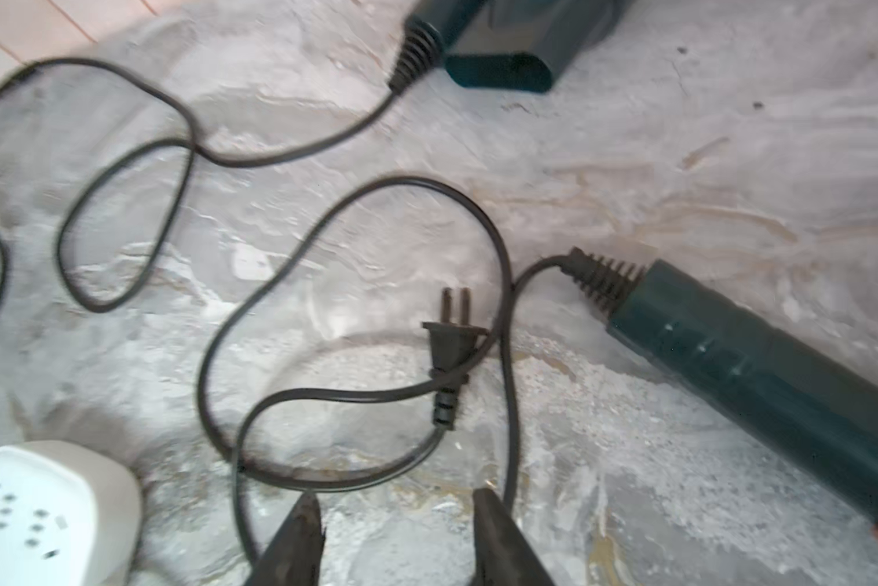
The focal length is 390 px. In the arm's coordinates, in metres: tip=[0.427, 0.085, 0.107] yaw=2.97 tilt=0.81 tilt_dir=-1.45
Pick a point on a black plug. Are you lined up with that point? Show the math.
Black plug: pixel (454, 337)
Where the gripper would land if it went straight down: (459, 470)
Error right in the picture ≈ 0.003 m
Error up in the picture ≈ 0.053 m
Picture right, in the arm's axes = (cos(yaw), sin(yaw)) = (cos(2.97), sin(2.97)) = (-0.985, 0.171)
Picture up, in the arm's axes = (-sin(yaw), cos(yaw)) = (-0.171, -0.985)
Move = error right × picture right + error up × picture up = 0.003 × (-0.985, 0.171) + 0.053 × (-0.171, -0.985) = (-0.012, -0.052) m
Goal = tip + move = (0.427, 0.085) + (-0.012, -0.052) = (0.415, 0.033) m
Length of the move = √((-0.012)² + (-0.052)²) = 0.053 m
Lined up (within 0.02 m)? 0.053 ≥ 0.02, so no
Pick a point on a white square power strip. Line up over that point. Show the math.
White square power strip: pixel (46, 523)
Where the gripper would land if it went straight down: (459, 470)
Error right in the picture ≈ -0.200 m
Error up in the picture ≈ -0.028 m
Picture right, in the arm's axes = (cos(yaw), sin(yaw)) = (cos(2.97), sin(2.97)) = (-0.985, 0.171)
Picture up, in the arm's axes = (-sin(yaw), cos(yaw)) = (-0.171, -0.985)
Move = error right × picture right + error up × picture up = -0.200 × (-0.985, 0.171) + (-0.028) × (-0.171, -0.985) = (0.202, -0.007) m
Goal = tip + move = (0.427, 0.085) + (0.202, -0.007) = (0.629, 0.078) m
Length of the move = √(0.202² + (-0.007)²) = 0.202 m
Lined up to begin with (within 0.02 m)? 0.202 ≥ 0.02, so no
